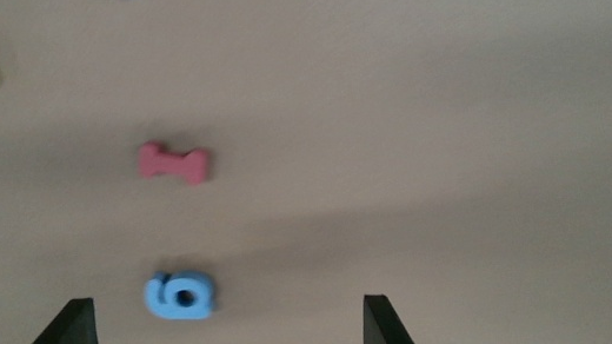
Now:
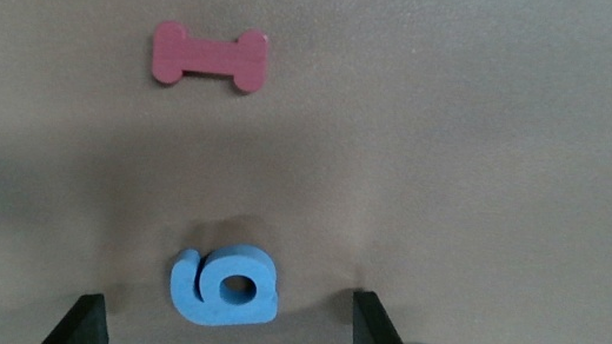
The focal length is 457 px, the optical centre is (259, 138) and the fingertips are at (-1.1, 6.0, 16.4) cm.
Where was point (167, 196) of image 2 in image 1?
[145, 240]
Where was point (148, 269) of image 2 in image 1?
[131, 282]
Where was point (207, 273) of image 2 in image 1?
[167, 288]
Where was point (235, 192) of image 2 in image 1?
[187, 240]
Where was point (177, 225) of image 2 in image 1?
[150, 257]
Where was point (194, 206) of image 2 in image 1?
[161, 247]
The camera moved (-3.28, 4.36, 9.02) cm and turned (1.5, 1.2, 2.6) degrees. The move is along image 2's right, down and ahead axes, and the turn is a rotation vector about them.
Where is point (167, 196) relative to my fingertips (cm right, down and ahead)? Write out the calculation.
Match in image 1: (145, 240)
Lens distortion: small
Corrected for the turn = (145, 240) rotated by (-1.5, -1.2, -2.6) degrees = (139, 259)
Disparity in y = 259 - 196 = 63 px
Pixels from centre = 259 - 138 = 121 px
Depth = (focal length · move down - pixels from centre · move ahead) / disparity = (457 · 4.36 - 121 · 9.02) / 63 = (1992.52 - 1091.42) / 63 = 901.1 / 63 = 14.3 cm
Right of the camera = (x - centre x) · depth / focal length = (167 - 259) · 14.3 / 457 = -2.9 cm
Down from the camera = (y - centre y) · depth / focal length = (196 - 138) · 14.3 / 457 = 1.8 cm
Offset = (right, down, depth) - fingertips = (-2.9, 1.8, 14.3) - (-1.1, 6.0, 16.4) = (-1.8, -4.2, -2.1) cm
Between the fingers? no
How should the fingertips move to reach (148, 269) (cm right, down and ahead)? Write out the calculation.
Match in image 1: (131, 282)
Lens distortion: small
Corrected for the turn = (131, 282) rotated by (-1.5, -1.2, -2.6) degrees = (126, 302)
Disparity in y = 302 - 269 = 33 px
Pixels from centre = 302 - 138 = 164 px
Depth = (focal length · move down - pixels from centre · move ahead) / disparity = (457 · 4.36 - 164 · 9.02) / 33 = (1992.52 - 1479.28) / 33 = 513.24 / 33 = 15.6 cm
Right of the camera = (x - centre x) · depth / focal length = (148 - 259) · 15.6 / 457 = -3.8 cm
Down from the camera = (y - centre y) · depth / focal length = (269 - 138) · 15.6 / 457 = 4.5 cm
Offset = (right, down, depth) - fingertips = (-3.8, 4.5, 15.6) - (-1.1, 6.0, 16.4) = (-2.7, -1.5, -0.8) cm
Between the fingers? maybe
